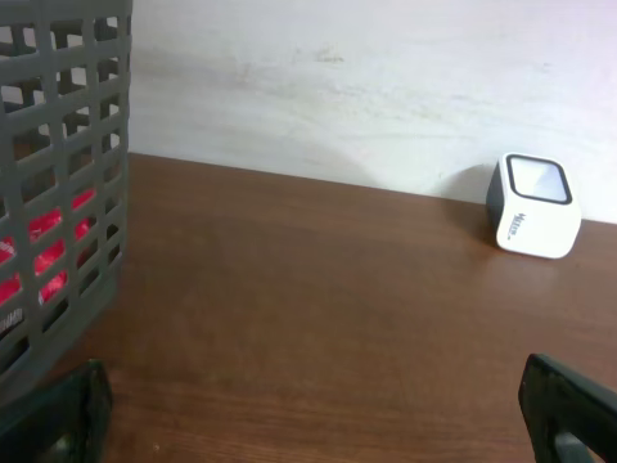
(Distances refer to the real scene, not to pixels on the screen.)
**Kindly provide the distance between the point at <153, 423> and the point at <196, 255>. Answer in a sentence.**
Going straight from the point at <153, 423> to the point at <196, 255> covers 19.1 cm.

**Kindly provide the distance between the point at <266, 268> and the point at <536, 435>. Answer in a sentence.**
Going straight from the point at <266, 268> to the point at <536, 435> covers 35.0 cm.

**Kindly provide the distance between the point at <612, 66> and the point at <134, 135>. Answer in a sentence.**
Going straight from the point at <612, 66> to the point at <134, 135> covers 66.3 cm.

**So how far away from us is the point at <134, 135> in this picture? Answer in a sentence.**
The camera is separated from the point at <134, 135> by 63.6 cm.

